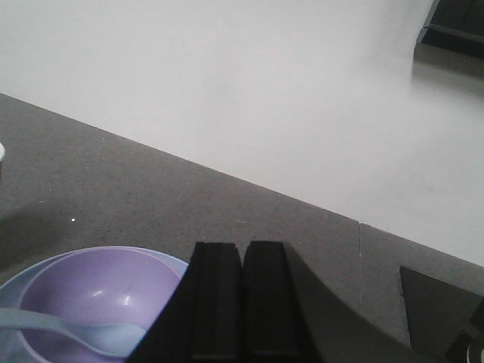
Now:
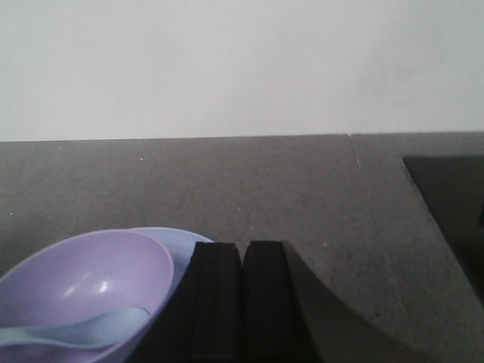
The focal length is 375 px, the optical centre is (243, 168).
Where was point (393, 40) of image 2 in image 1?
[427, 160]
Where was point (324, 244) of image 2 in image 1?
hidden
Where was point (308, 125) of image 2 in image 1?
[327, 201]
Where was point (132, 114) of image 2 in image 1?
[177, 133]
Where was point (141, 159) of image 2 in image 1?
[172, 177]
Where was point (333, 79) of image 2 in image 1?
[363, 172]
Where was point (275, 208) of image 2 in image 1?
hidden
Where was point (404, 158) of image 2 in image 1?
[401, 267]
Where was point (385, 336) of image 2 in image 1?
on the gripper
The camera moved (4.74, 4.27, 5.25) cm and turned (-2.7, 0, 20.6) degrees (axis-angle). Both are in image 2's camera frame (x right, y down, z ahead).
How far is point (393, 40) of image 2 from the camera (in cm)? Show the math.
In image 1: (427, 160)
Lens distortion: small
Corrected for the turn = (427, 160) rotated by (2.7, 0, -20.6) degrees = (410, 78)
Parallax in y = 78 - 40 = 38 px
Pixels from centre = 78 - 168 = -90 px
Depth = (focal length * move down - pixels from centre * move ahead) / parallax = (375 * 4.27 - (-90) * 5.25) / 38 = (1601.25 - (-472.5)) / 38 = 2073.75 / 38 = 54.6 cm
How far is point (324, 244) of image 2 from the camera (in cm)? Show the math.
In image 1: hidden, so can't triangulate
Depth by eye: about 37.7 cm
